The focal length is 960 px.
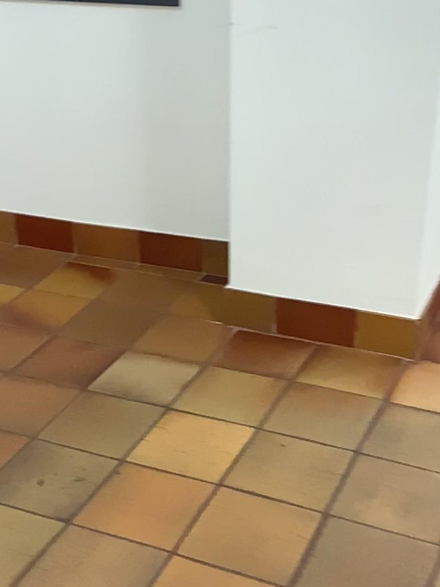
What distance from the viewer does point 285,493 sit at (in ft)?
7.04

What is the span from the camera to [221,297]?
9.90ft

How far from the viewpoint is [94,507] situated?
2.09m

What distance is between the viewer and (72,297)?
307cm

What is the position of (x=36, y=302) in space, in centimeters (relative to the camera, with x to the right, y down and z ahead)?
(-58, 3, 304)

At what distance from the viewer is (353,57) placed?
2440 millimetres

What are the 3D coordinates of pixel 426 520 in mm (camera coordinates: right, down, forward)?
(439, 484, 2067)

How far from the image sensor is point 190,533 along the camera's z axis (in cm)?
201

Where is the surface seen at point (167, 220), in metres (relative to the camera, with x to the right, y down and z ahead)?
(-0.18, -0.25, 3.26)

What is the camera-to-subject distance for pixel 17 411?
2.45m

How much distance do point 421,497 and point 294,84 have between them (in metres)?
1.09

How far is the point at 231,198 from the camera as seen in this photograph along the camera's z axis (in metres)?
2.75

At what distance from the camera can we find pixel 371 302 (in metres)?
2.69
